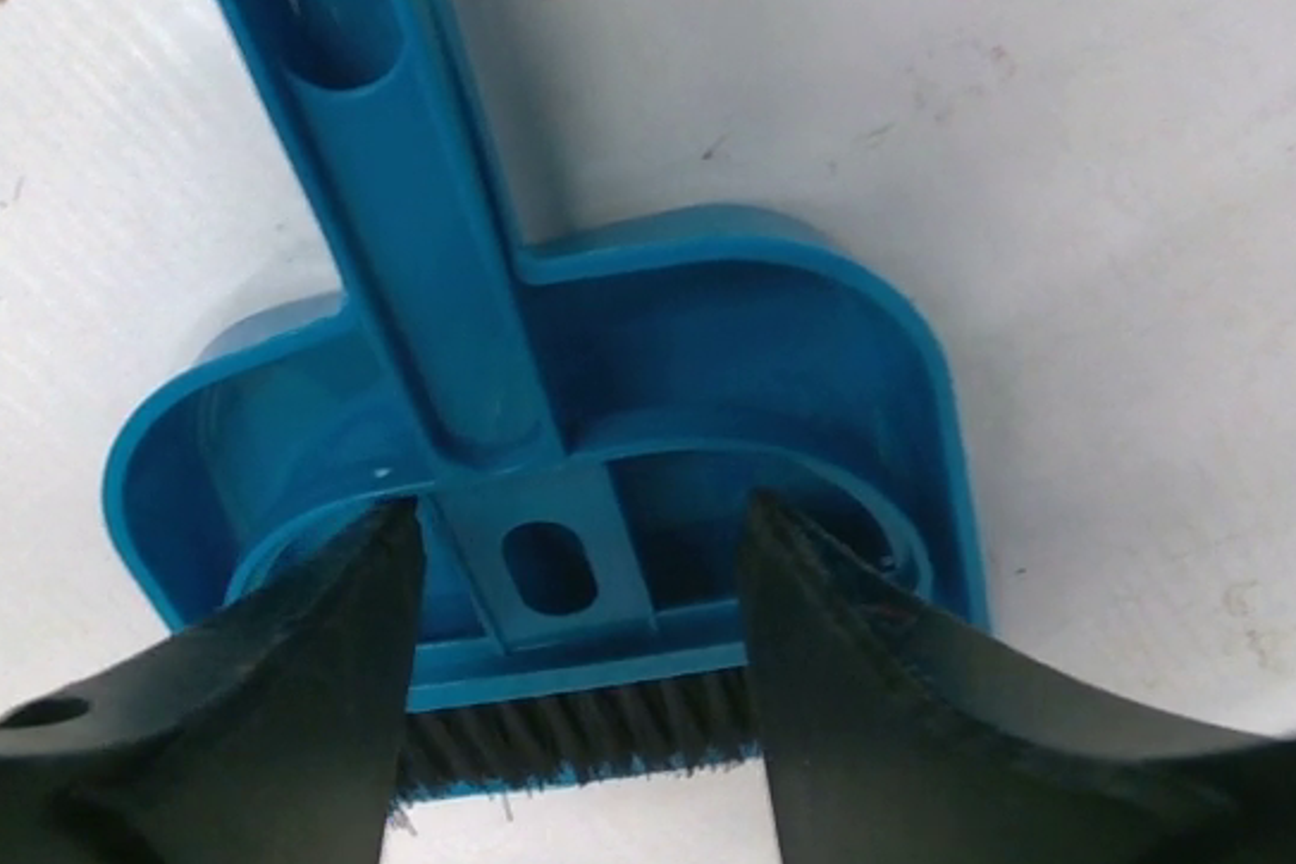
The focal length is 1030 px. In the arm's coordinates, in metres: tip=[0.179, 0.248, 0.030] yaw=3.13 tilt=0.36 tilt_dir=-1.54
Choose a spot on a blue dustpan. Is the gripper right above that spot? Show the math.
Blue dustpan: at (588, 383)
Spot straight below the gripper: (568, 509)
Offset right in the picture ≈ 0.003 m
Offset up in the picture ≈ 0.022 m
Picture right, in the arm's axes = (cos(yaw), sin(yaw)) = (cos(3.13), sin(3.13)) = (-1.000, 0.012)
Picture up, in the arm's axes = (-sin(yaw), cos(yaw)) = (-0.012, -1.000)
Move = offset right × picture right + offset up × picture up = 0.003 × (-1.000, 0.012) + 0.022 × (-0.012, -1.000) = (-0.003, -0.022) m
Target = tip + move = (0.179, 0.248) + (-0.003, -0.022) = (0.176, 0.226) m
Length of the move = √((-0.003)² + (-0.022)²) = 0.022 m
Lined up (within 0.02 m)? 0.022 ≥ 0.02, so no
